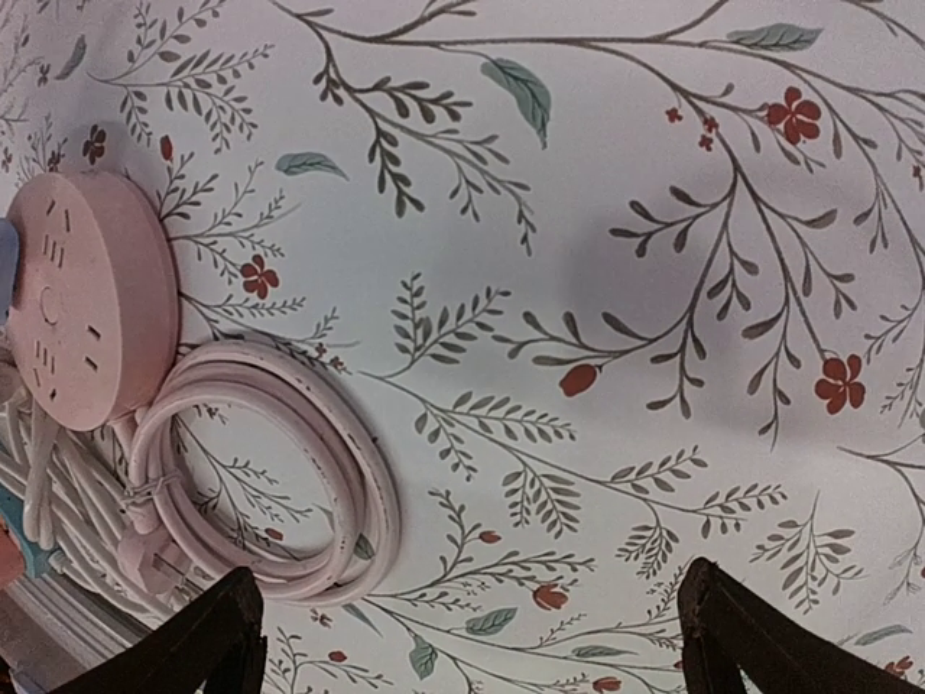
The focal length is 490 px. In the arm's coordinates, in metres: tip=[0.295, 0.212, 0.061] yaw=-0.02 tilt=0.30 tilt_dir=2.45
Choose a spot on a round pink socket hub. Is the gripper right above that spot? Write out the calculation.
Round pink socket hub: at (94, 314)
Spot straight below the gripper: (511, 477)
Error right in the picture ≈ -0.131 m
Error up in the picture ≈ 0.054 m
Picture right, in the arm's axes = (cos(yaw), sin(yaw)) = (cos(-0.02), sin(-0.02)) = (1.000, -0.020)
Picture up, in the arm's axes = (-sin(yaw), cos(yaw)) = (0.020, 1.000)
Move = error right × picture right + error up × picture up = -0.131 × (1.000, -0.020) + 0.054 × (0.020, 1.000) = (-0.130, 0.057) m
Goal = tip + move = (0.295, 0.212) + (-0.130, 0.057) = (0.165, 0.269) m
Length of the move = √((-0.130)² + 0.057²) = 0.142 m
Lined up (within 0.02 m)? 0.142 ≥ 0.02, so no
